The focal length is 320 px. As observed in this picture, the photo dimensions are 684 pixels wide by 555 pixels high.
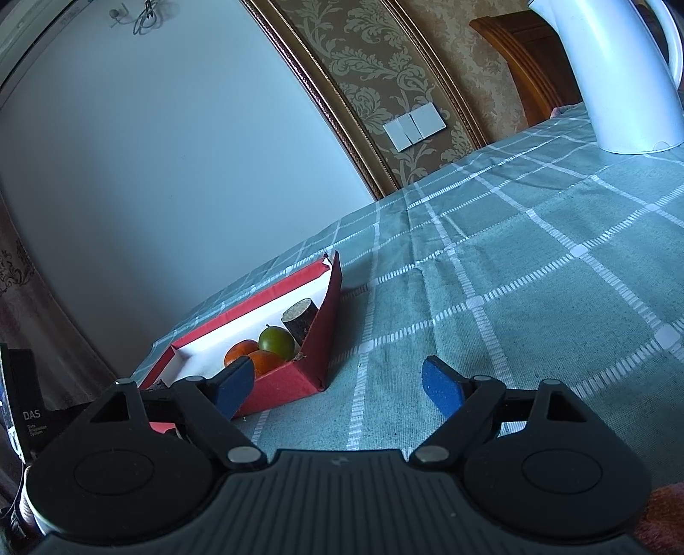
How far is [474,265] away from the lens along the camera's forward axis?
0.830 feet

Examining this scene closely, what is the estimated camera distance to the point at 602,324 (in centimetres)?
12.7

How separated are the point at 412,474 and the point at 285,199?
0.930 m

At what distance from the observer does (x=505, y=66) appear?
79.5cm

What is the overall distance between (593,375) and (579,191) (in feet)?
0.712

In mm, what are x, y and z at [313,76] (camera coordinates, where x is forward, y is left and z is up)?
(732, 68, 567)

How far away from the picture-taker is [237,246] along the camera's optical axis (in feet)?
3.126

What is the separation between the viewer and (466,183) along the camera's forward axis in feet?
1.442

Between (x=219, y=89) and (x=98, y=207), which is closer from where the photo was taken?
(x=219, y=89)

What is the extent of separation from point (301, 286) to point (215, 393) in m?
0.303

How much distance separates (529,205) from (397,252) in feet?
0.524

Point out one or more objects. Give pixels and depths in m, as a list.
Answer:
- checked cloth [535, 278]: 0.192 m

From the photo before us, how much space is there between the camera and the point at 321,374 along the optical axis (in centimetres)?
23.6

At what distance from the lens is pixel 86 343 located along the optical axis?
0.973 meters

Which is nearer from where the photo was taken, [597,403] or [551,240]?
[597,403]

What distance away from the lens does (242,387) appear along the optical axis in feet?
0.380

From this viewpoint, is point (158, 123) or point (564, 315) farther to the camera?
point (158, 123)

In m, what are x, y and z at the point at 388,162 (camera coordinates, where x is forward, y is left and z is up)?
(0.836, -0.137, 0.341)
